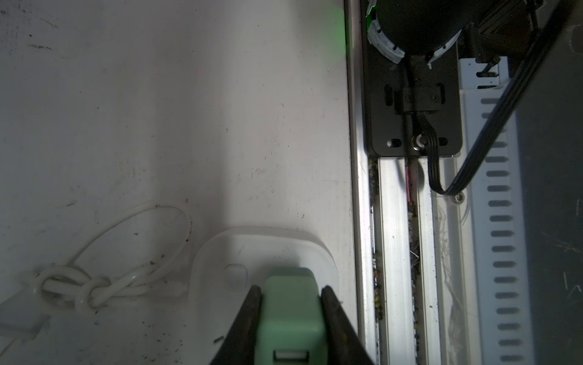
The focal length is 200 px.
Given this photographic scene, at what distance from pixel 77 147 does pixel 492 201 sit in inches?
13.33

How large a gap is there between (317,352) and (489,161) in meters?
0.189

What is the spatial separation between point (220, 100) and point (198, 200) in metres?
0.079

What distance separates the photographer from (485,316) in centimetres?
15.8

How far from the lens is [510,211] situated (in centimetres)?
16.2

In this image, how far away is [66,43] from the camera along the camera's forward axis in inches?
6.80

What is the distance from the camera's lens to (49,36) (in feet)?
0.568

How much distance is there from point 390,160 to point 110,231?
0.232 metres

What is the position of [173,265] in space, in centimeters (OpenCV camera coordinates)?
(-9.2, 6.4, 16.2)

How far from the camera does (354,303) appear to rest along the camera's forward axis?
0.162 m

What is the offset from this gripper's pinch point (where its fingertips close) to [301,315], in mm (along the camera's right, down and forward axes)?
(5, -4, -19)

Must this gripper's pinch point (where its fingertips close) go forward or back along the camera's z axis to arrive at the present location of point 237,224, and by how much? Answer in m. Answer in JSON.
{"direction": "forward", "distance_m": 0.070}

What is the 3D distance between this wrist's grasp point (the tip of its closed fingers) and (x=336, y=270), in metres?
0.069

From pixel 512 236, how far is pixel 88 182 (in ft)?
1.121

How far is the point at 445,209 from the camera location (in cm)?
16.2

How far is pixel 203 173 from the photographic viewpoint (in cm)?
16.6

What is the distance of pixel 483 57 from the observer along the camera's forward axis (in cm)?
17.0

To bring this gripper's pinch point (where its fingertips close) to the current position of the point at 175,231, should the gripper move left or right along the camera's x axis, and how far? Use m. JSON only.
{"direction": "left", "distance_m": 0.091}

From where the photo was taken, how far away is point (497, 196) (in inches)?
6.39

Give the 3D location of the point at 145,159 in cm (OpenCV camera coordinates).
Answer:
(-11.9, -1.4, 16.7)

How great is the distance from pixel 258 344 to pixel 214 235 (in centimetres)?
10.5

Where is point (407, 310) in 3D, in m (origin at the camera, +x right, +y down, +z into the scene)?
(0.093, 0.098, 0.161)
